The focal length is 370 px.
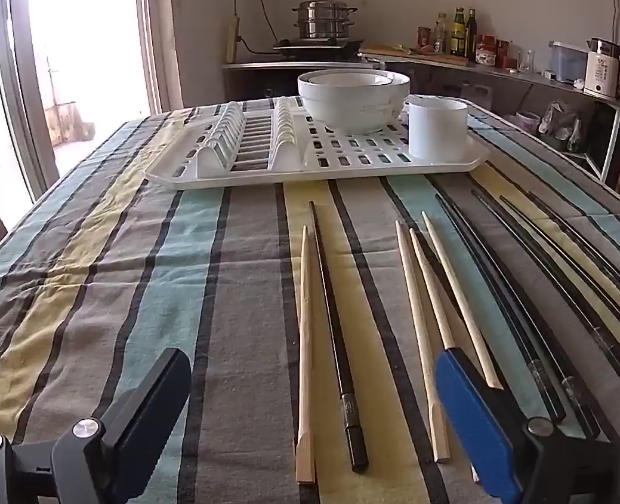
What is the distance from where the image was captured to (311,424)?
0.507 feet

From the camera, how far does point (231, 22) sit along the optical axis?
1437 mm

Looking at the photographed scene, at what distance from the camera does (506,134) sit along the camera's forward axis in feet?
1.712

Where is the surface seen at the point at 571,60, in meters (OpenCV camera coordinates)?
(1.126, -0.830, 1.122)

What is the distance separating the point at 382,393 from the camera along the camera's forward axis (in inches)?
6.64

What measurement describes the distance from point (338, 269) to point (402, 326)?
65 millimetres

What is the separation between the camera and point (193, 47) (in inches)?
53.07

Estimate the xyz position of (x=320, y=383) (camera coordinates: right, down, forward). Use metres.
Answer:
(0.005, 0.065, 0.175)

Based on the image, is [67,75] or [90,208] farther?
[67,75]

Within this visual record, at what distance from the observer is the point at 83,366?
0.179m

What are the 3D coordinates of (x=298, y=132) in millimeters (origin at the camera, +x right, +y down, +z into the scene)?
(-16, -167, 495)

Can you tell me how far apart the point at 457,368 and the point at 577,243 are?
267 millimetres

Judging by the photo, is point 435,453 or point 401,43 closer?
point 435,453

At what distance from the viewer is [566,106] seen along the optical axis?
4.060 feet

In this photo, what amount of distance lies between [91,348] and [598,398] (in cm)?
30.0

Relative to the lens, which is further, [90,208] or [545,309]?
[90,208]

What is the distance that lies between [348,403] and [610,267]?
25.9 cm

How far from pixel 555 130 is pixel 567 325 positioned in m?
1.662

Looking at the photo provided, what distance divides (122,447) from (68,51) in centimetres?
318.3

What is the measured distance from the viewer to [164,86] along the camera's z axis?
137.6 centimetres

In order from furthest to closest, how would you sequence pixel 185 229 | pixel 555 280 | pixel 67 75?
pixel 67 75, pixel 185 229, pixel 555 280

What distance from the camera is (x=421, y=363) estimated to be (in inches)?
7.14

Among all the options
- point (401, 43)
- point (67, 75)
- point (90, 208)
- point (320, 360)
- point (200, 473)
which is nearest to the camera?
point (200, 473)
